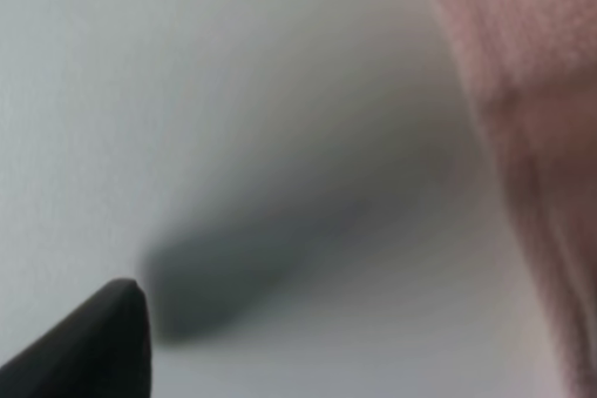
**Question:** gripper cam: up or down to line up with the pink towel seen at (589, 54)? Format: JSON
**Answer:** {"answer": "up"}

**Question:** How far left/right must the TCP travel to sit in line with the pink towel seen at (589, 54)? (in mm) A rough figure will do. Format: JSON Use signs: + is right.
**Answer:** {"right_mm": 32}

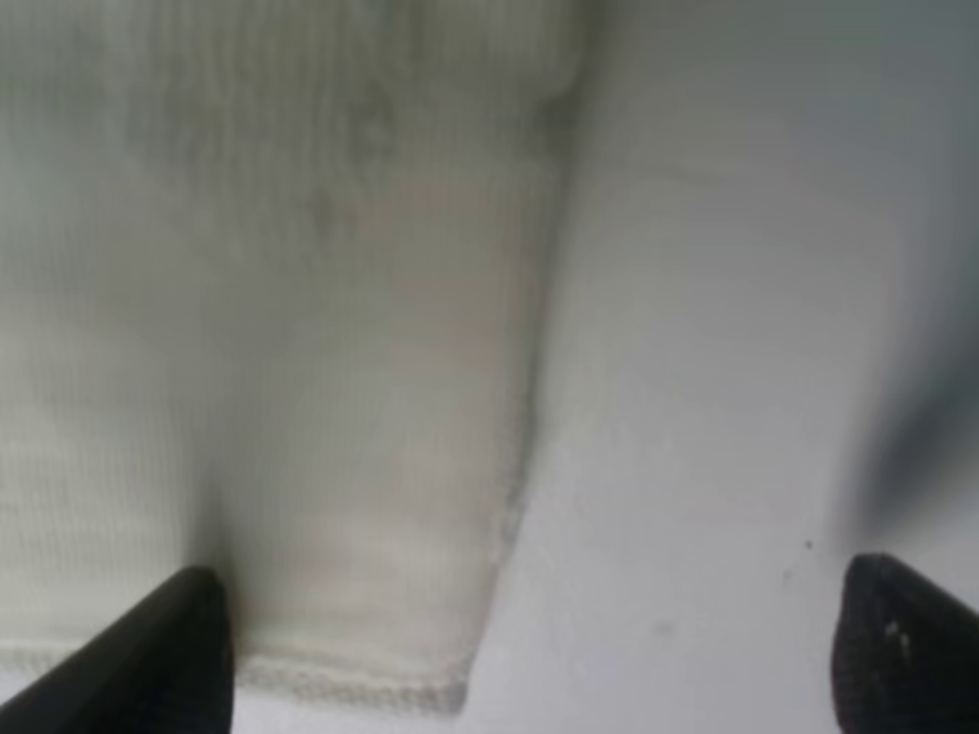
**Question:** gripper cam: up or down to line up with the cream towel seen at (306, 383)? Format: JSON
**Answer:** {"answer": "up"}

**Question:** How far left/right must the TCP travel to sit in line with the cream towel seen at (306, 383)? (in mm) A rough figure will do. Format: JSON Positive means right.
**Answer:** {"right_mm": -26}

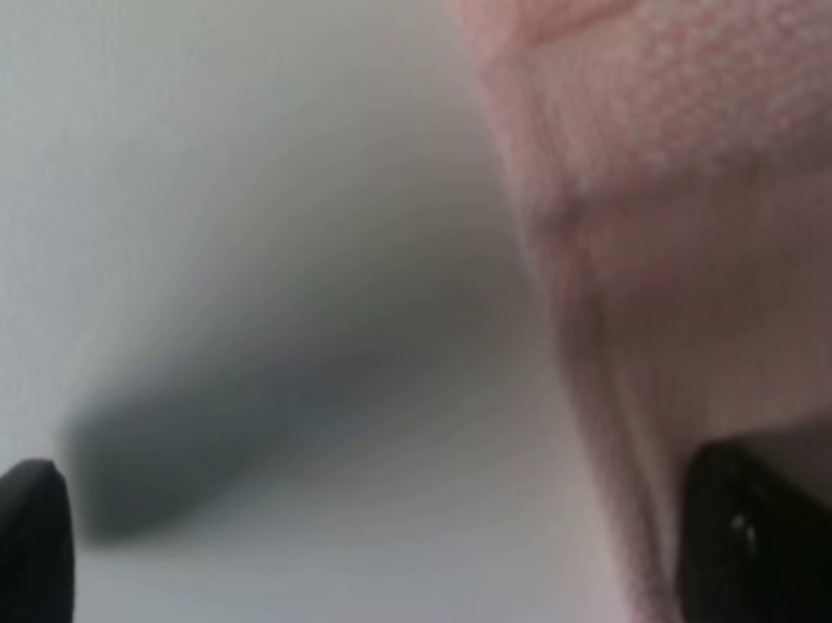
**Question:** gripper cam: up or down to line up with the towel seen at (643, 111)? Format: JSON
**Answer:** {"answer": "up"}

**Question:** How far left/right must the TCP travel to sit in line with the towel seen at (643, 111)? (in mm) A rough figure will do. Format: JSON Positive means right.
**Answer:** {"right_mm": 30}

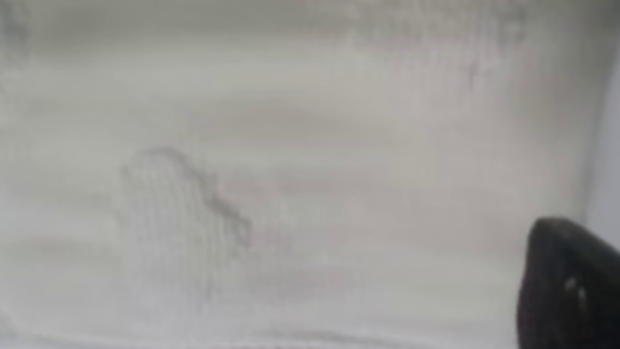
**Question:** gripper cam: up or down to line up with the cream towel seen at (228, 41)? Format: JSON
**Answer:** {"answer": "up"}

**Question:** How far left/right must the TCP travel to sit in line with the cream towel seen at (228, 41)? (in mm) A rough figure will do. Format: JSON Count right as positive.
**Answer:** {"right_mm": -2}

